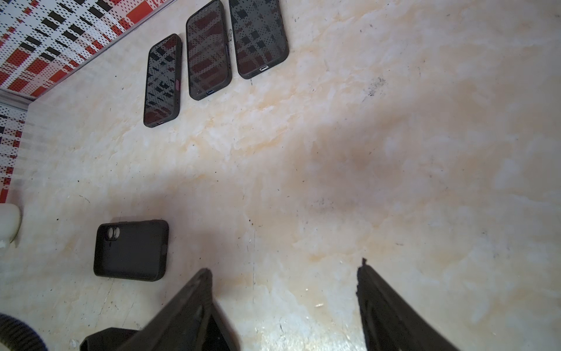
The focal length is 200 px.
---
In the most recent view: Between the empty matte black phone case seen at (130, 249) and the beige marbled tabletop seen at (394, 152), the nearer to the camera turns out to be the beige marbled tabletop.
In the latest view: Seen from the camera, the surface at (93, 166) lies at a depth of 0.381 meters.
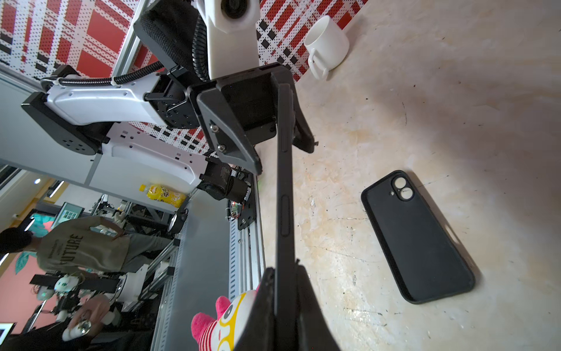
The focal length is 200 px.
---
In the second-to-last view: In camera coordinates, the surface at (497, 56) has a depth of 0.166 meters.
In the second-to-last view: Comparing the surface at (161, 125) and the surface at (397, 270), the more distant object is the surface at (161, 125).
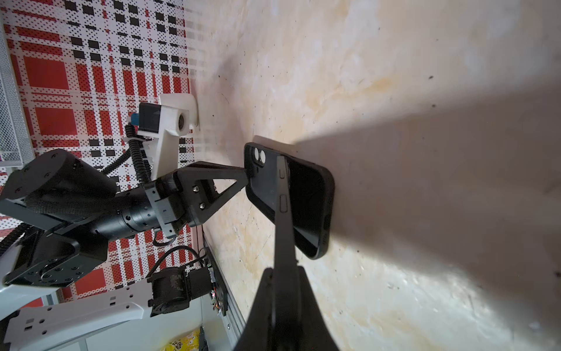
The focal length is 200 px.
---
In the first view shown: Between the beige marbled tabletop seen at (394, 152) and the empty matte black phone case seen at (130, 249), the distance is 0.372 meters.
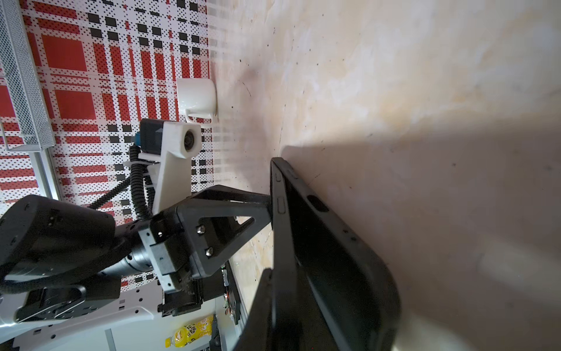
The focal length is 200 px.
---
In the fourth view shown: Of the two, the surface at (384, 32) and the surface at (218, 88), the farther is the surface at (218, 88).
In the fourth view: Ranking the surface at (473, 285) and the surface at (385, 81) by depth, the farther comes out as the surface at (385, 81).
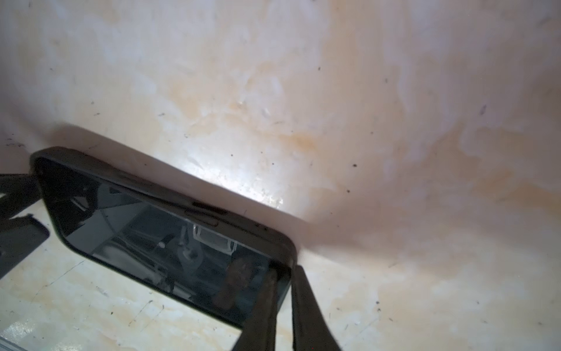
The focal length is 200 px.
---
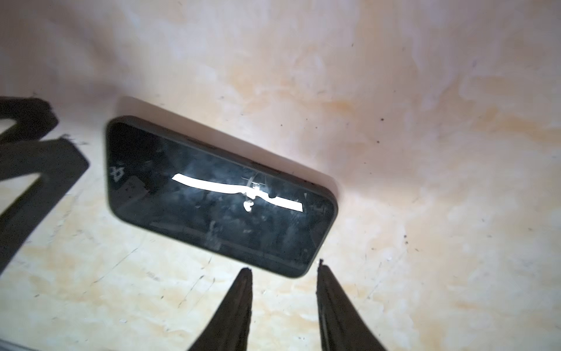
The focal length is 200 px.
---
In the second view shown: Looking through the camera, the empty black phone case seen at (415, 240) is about 0.247 meters away.
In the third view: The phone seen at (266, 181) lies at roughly 0.224 meters from the camera.
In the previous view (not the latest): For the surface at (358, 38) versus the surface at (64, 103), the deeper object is the surface at (64, 103).
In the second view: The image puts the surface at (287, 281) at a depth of 0.070 meters.
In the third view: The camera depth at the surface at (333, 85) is 0.137 meters.
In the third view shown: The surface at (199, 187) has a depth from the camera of 0.243 meters.
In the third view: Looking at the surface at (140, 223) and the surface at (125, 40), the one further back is the surface at (125, 40).
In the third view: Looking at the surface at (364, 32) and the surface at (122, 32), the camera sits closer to the surface at (364, 32).
